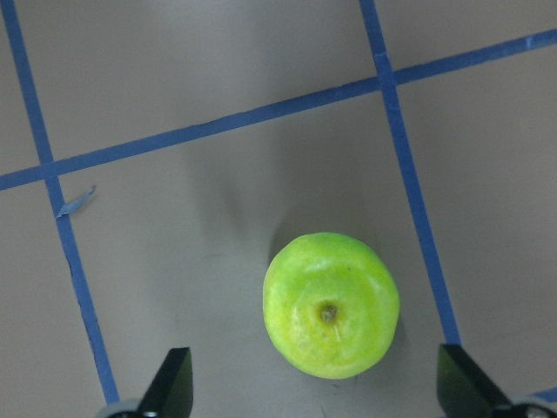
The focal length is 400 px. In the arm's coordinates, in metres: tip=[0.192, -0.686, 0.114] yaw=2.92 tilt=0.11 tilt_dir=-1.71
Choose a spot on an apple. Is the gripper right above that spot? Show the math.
Apple: pixel (332, 302)
Spot straight below the gripper: (305, 315)
Error right in the image: about 0.014 m
Error up in the image: about 0.006 m
Image right, in the arm's axes = (cos(yaw), sin(yaw)) = (cos(2.92), sin(2.92)) = (-0.976, 0.220)
Image up, in the arm's axes = (-sin(yaw), cos(yaw)) = (-0.220, -0.976)
Move = error right * image right + error up * image up = 0.014 * (-0.976, 0.220) + 0.006 * (-0.220, -0.976) = (-0.015, -0.003) m
Goal = tip + move = (0.192, -0.686) + (-0.015, -0.003) = (0.177, -0.689) m
Length of the move = sqrt((-0.015)^2 + (-0.003)^2) = 0.015 m
Lined up (within 0.02 m)? 0.015 < 0.02, so yes
